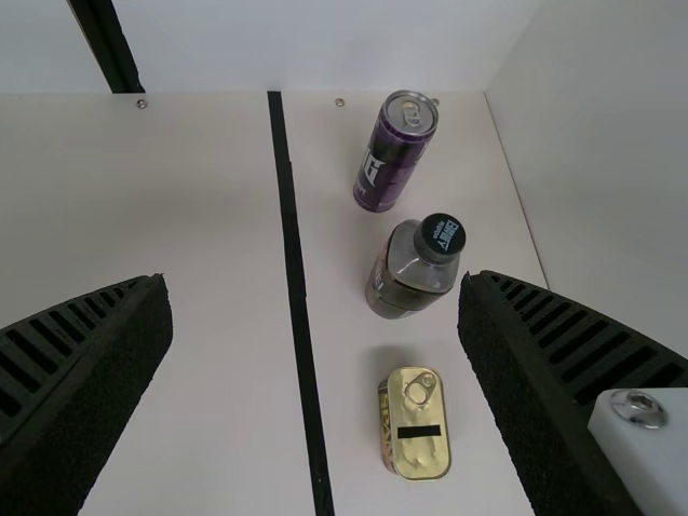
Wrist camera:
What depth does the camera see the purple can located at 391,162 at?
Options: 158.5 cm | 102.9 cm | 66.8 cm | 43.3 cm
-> 43.3 cm
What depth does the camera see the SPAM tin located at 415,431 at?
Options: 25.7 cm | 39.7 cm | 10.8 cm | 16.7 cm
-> 39.7 cm
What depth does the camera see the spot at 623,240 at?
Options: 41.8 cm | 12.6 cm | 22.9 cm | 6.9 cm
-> 41.8 cm
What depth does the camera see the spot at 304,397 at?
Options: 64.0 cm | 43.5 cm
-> 43.5 cm
